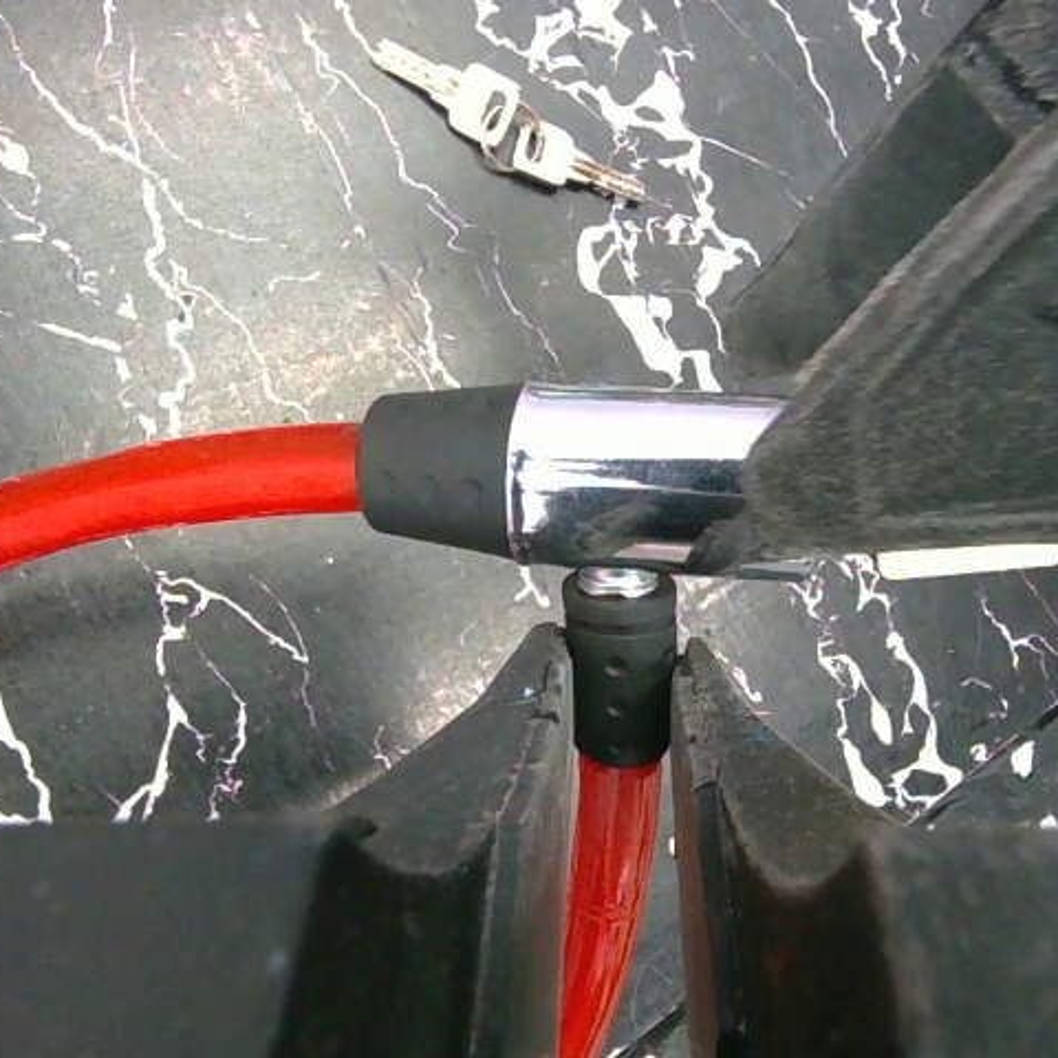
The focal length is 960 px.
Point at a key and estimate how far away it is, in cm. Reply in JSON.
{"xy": [477, 89], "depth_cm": 26.6}
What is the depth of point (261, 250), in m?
0.245
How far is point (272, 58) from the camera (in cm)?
24.8
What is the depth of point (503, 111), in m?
0.269
